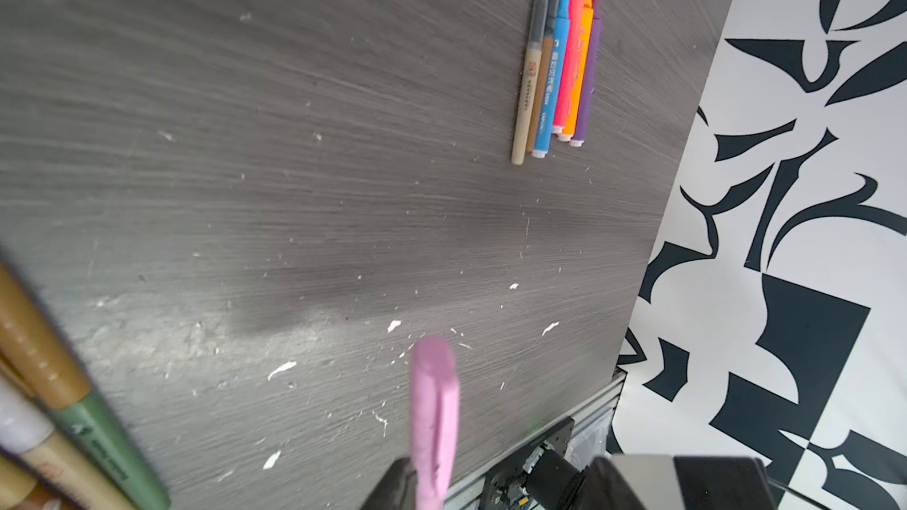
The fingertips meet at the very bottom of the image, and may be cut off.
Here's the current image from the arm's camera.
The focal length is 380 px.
State whether the pen at (x=434, y=439) appears left or right of the gripper.
Left.
how far till the fingertips are even with the pen at (x=434, y=439)
Roughly is fine. Don't use digits.
Two centimetres.
